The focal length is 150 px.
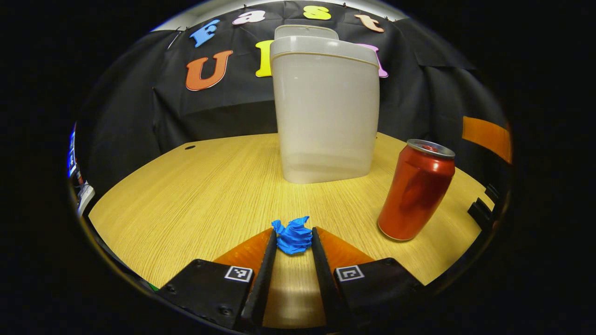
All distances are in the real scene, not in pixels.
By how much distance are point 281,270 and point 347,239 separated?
8.0 cm

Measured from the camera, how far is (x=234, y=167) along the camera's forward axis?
1.088 feet

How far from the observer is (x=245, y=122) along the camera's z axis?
0.617 meters

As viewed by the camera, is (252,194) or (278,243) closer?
(278,243)

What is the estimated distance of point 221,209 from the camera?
0.194m

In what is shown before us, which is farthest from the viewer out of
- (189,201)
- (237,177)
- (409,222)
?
(237,177)

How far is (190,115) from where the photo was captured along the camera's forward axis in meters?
0.583

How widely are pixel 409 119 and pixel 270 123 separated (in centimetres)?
75.2

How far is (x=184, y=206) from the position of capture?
190 mm

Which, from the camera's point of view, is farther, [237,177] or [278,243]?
[237,177]

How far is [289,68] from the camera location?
15.6 cm

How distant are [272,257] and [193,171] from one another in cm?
33.6

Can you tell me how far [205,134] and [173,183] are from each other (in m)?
0.486

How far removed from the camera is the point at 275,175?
292 millimetres

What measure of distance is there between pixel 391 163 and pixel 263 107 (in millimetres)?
550

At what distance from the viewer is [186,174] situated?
302mm

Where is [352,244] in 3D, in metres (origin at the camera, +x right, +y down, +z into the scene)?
(0.062, 0.092, 0.137)

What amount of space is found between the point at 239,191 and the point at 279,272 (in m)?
0.168

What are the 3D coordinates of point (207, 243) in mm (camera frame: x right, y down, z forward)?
(-105, 97, 132)

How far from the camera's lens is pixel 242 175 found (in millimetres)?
296

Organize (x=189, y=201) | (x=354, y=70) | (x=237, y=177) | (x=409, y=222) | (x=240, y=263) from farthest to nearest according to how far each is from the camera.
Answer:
(x=237, y=177)
(x=189, y=201)
(x=354, y=70)
(x=409, y=222)
(x=240, y=263)

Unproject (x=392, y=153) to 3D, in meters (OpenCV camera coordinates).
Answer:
(0.293, -0.058, 0.382)
